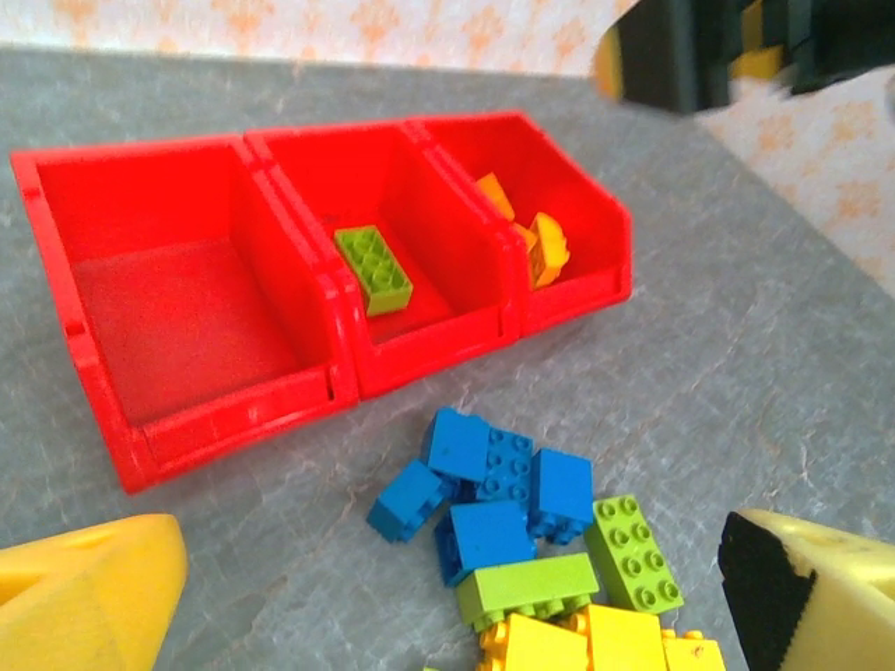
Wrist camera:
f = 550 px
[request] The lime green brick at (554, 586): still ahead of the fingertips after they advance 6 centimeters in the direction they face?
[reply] yep
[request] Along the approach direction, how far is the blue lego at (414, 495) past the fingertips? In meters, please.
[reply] 0.146 meters
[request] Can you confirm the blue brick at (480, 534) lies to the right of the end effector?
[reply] yep
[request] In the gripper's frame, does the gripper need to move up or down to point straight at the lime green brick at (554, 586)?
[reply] down
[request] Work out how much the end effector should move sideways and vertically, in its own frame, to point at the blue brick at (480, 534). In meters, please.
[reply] right: 0.017 meters and down: 0.136 meters
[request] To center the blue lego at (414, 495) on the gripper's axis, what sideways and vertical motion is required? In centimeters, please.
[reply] left: 1.7 centimeters and down: 12.1 centimeters
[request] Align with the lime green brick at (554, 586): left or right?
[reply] right
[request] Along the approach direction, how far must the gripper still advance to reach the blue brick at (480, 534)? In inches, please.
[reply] 5.3 inches
